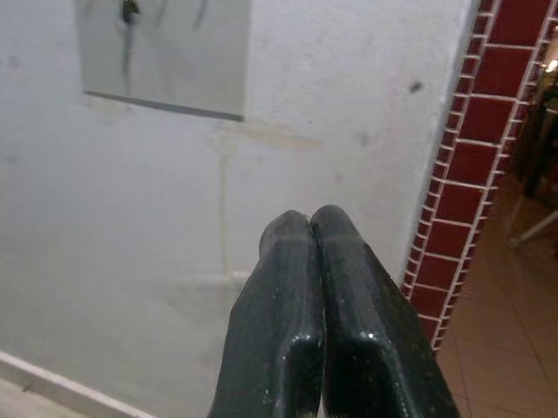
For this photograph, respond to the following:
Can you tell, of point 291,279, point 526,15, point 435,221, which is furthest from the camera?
point 435,221

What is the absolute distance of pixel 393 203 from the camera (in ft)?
1.692

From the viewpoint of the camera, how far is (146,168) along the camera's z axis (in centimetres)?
62.9

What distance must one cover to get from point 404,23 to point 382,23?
2.7 centimetres

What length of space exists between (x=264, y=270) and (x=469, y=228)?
16.85 inches

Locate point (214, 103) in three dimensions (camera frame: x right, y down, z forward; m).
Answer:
(-0.101, -0.163, 0.542)

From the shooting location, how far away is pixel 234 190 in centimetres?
58.7

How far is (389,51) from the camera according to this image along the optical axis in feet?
1.487

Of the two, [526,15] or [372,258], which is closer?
[372,258]

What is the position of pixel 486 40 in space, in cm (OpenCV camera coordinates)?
(21.3, -17.4, 36.1)

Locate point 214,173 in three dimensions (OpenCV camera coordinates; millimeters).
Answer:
(-109, -59, 587)

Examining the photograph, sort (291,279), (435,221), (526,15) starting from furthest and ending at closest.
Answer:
(435,221)
(526,15)
(291,279)

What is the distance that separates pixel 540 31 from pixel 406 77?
0.479ft

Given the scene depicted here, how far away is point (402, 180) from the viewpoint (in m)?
0.502

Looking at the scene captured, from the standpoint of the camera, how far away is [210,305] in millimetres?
690

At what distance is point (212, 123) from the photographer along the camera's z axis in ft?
1.823

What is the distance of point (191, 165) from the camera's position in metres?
0.596

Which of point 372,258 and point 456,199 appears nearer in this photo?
point 372,258

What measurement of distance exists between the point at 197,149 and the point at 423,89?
1.151 feet

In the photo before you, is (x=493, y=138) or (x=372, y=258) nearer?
(x=372, y=258)

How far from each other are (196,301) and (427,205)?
0.472 metres

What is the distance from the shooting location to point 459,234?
435mm

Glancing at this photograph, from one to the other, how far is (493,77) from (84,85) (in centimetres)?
62.1
